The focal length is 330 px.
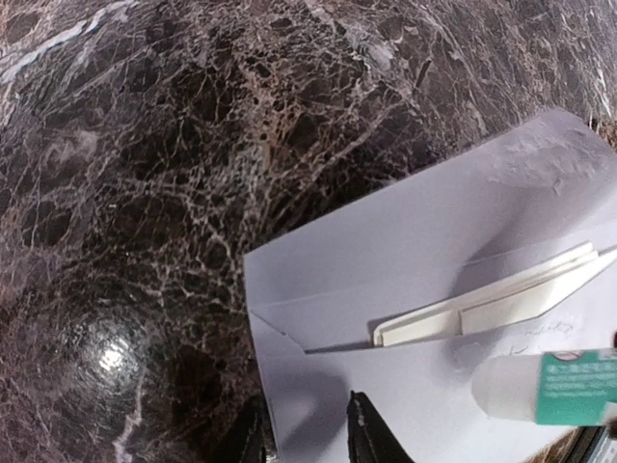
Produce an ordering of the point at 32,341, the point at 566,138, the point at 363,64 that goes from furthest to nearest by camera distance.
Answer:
the point at 566,138
the point at 363,64
the point at 32,341

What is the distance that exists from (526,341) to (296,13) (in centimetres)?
15.6

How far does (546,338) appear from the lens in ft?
0.352

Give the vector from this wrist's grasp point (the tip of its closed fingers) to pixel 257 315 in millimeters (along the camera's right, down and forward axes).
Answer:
(-15, -29, 4)

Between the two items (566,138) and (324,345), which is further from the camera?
(566,138)

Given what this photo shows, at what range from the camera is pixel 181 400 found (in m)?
0.090

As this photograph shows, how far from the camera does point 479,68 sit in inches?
4.91

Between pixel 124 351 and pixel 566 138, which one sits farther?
pixel 566 138

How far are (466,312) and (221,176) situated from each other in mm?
95

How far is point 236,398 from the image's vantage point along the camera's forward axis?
0.094 m

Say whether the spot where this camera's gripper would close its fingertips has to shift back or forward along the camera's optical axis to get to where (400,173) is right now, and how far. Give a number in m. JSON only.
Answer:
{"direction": "forward", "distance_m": 0.018}

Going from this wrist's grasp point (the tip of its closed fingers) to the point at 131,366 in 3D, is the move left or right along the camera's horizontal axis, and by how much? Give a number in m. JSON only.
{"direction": "left", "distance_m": 0.054}

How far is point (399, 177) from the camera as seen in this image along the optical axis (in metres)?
0.110

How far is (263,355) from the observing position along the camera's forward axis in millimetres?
96

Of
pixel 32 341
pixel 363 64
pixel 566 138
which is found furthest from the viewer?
pixel 566 138

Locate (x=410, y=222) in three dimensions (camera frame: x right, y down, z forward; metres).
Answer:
(0.037, -0.004, 0.106)

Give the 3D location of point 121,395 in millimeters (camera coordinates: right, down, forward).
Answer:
(-56, 51, 85)

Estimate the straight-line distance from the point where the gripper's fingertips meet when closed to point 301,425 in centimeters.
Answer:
0.9

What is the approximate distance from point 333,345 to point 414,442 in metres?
0.054

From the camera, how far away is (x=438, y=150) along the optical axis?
0.115m

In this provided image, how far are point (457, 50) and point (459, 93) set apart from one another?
0.078 feet

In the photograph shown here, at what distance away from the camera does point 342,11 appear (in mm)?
110

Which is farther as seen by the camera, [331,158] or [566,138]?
[566,138]

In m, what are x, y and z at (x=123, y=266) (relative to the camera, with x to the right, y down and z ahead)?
(-0.052, 0.010, 0.088)

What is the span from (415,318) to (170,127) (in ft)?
0.326

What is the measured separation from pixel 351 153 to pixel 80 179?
0.088 meters

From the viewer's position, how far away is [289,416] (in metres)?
0.095
